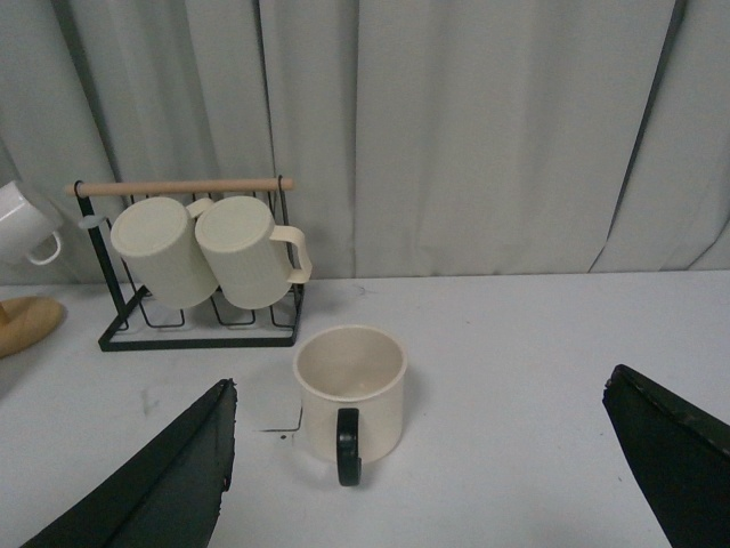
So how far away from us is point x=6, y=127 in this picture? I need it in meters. Roughly 0.499 m
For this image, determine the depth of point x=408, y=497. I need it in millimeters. Roughly 357 mm
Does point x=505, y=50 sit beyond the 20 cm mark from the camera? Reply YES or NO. YES
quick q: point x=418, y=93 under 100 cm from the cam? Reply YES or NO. YES
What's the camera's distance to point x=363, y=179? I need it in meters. Roughly 0.547 m
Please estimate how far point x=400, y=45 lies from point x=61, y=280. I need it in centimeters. Roughly 56.6 cm
